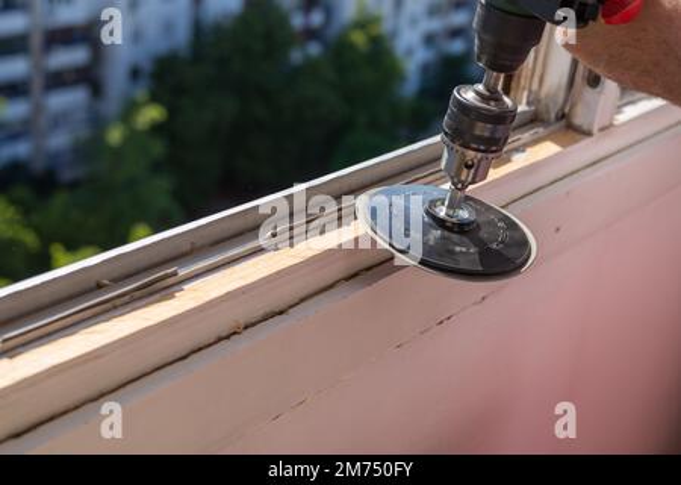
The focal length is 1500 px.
Operator: Check whether the drill chuck measures more than 4in from side to side. True or false?
Robot: False
Operator: How far away does the drill chuck sit from the point where this was shot, in inches? Tell me briefly.
Robot: Close to 38.4in.
Operator: Quick one: the drill chuck or the sanding disc, which is bigger? Tell me briefly.
Robot: The sanding disc, I'd say.
